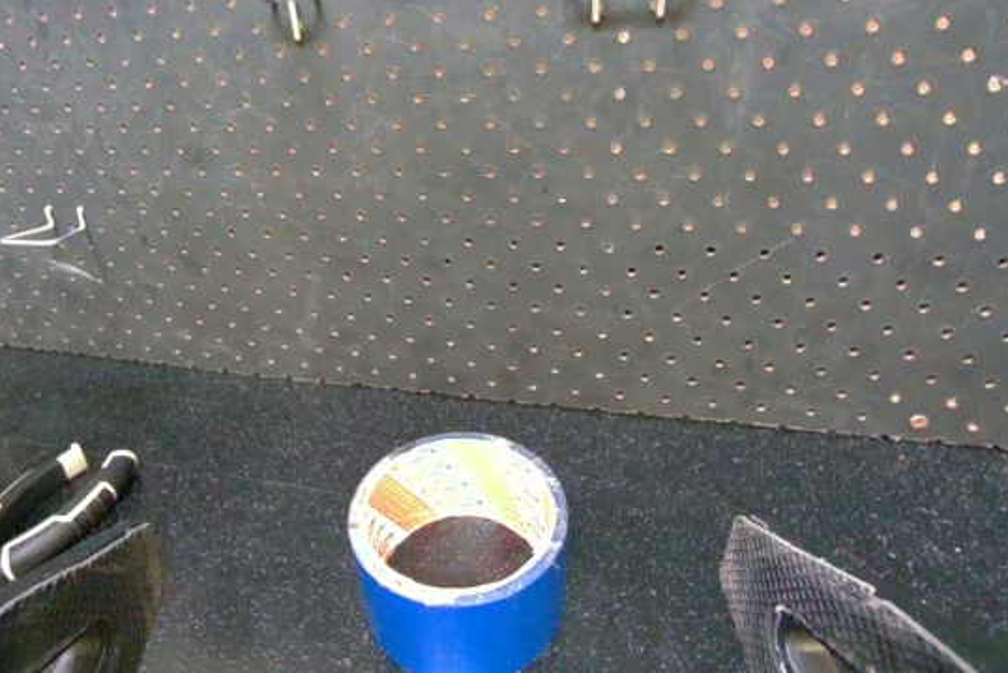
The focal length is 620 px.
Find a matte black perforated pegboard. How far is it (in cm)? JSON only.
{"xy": [690, 214], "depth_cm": 31.6}
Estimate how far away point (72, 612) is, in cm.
7.4
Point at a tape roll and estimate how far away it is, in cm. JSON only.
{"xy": [459, 617], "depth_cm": 21.5}
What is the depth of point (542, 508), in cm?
25.9
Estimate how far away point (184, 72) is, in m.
0.35
